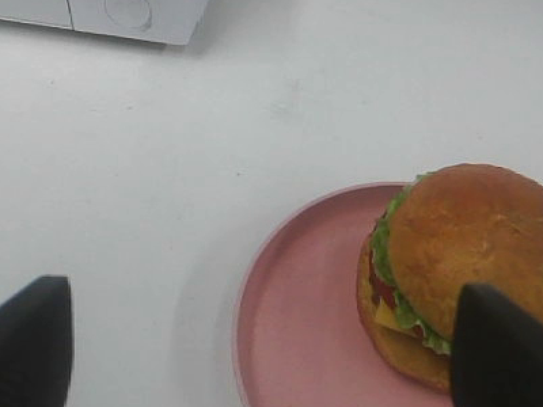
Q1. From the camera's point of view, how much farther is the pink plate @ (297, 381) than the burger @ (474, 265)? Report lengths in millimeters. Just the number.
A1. 70

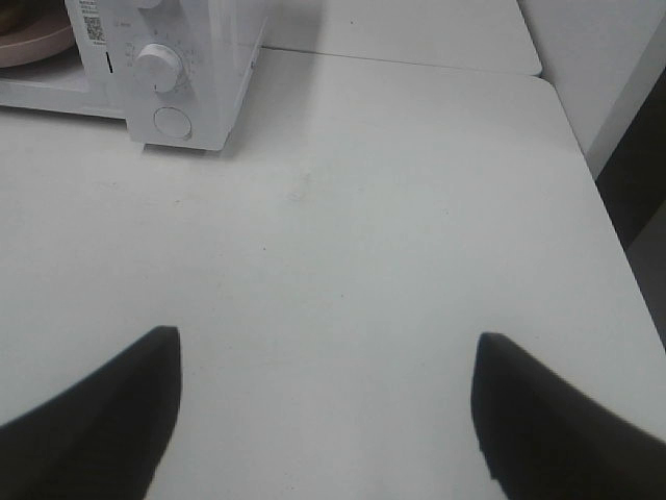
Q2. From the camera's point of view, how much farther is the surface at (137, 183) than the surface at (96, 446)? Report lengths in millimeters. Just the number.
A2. 430

